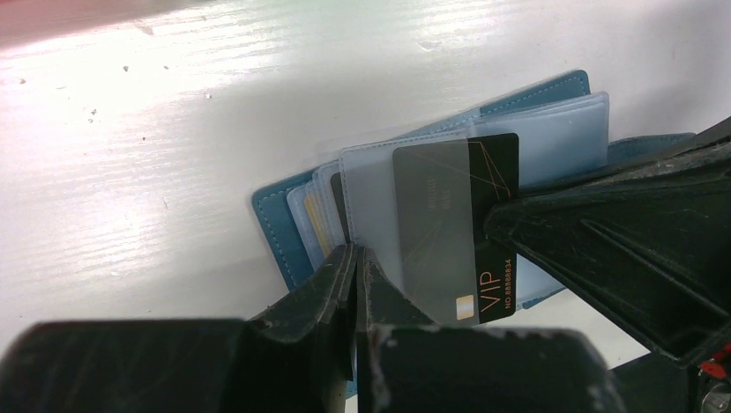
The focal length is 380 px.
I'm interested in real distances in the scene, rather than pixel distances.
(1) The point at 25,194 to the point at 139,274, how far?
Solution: around 42 mm
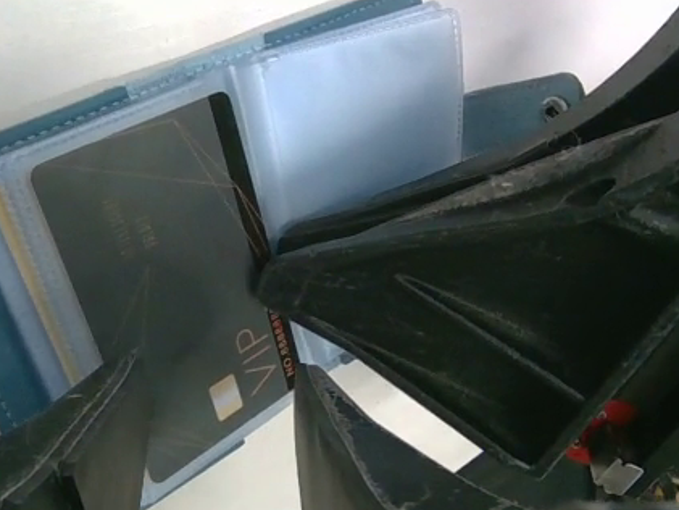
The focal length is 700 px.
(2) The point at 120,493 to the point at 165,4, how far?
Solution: around 114 mm
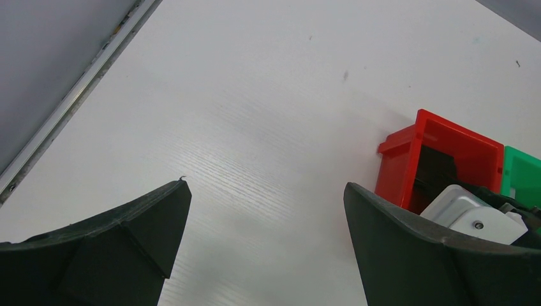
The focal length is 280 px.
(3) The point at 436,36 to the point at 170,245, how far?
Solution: around 500 mm
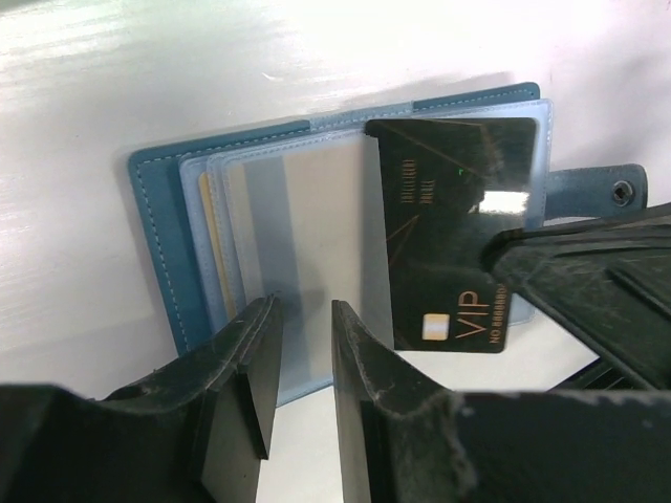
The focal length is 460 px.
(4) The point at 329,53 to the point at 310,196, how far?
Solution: around 47 mm
